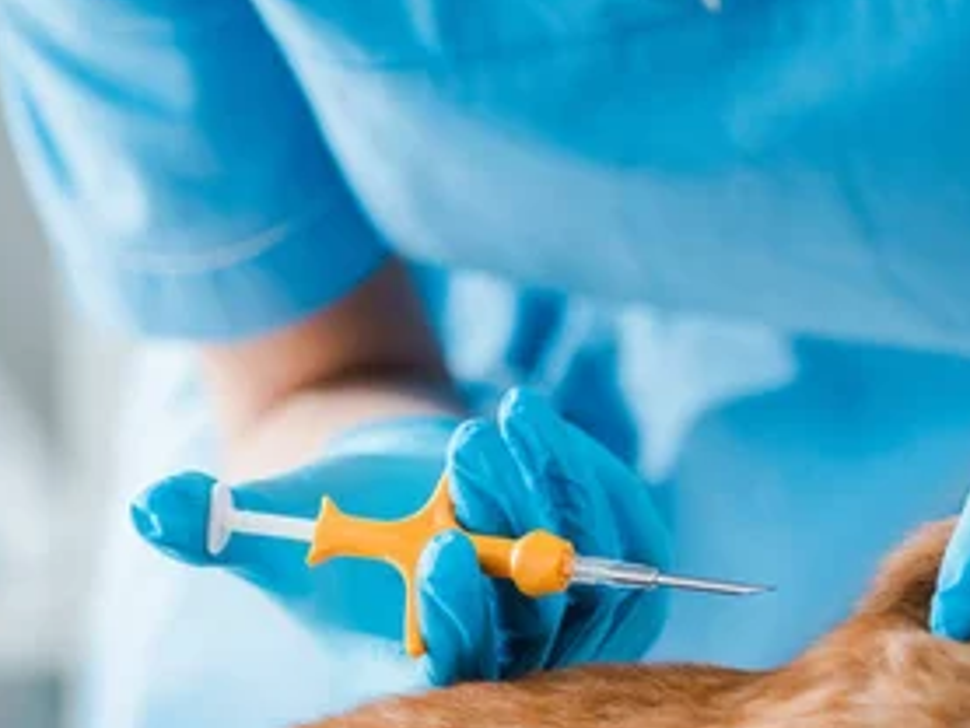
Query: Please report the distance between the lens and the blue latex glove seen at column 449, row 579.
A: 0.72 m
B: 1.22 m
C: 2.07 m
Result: A: 0.72 m
